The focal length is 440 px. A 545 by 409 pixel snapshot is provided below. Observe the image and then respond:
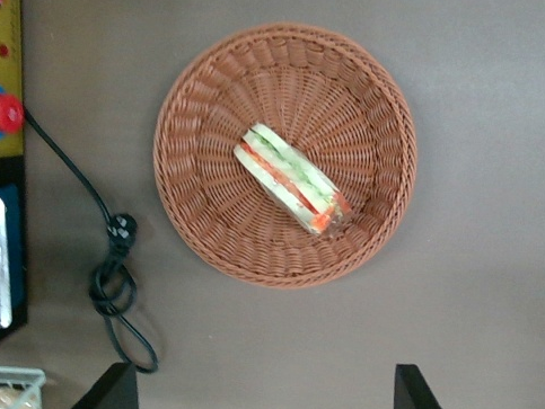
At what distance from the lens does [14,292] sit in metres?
0.54

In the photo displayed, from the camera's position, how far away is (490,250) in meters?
0.54

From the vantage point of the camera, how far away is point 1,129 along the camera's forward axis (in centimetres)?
49.5

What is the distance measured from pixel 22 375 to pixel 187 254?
11.81 inches

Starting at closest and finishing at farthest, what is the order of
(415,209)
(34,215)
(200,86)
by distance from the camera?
(200,86) → (415,209) → (34,215)

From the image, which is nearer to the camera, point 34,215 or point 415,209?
point 415,209

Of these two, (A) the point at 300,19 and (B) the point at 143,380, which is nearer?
(A) the point at 300,19

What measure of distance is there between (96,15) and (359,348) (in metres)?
0.53

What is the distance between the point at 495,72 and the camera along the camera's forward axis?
50.6 cm

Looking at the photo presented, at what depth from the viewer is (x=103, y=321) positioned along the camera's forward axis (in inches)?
23.85

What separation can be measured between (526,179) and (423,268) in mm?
168

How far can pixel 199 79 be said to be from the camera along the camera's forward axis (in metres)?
0.49

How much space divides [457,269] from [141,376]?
1.508ft

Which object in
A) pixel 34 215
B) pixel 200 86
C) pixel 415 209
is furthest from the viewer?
pixel 34 215

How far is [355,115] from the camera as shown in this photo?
0.52 meters

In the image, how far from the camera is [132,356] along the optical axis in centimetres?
61.0

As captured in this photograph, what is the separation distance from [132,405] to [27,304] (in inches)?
21.54

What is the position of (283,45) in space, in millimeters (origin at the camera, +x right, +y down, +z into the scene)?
(13, -171, 481)

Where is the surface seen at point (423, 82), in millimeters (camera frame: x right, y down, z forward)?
(180, -144, 515)

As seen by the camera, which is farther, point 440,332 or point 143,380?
point 143,380

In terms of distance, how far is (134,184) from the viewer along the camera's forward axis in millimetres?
566

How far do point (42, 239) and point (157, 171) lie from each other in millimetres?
210

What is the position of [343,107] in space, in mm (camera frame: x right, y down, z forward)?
(84, -113, 513)
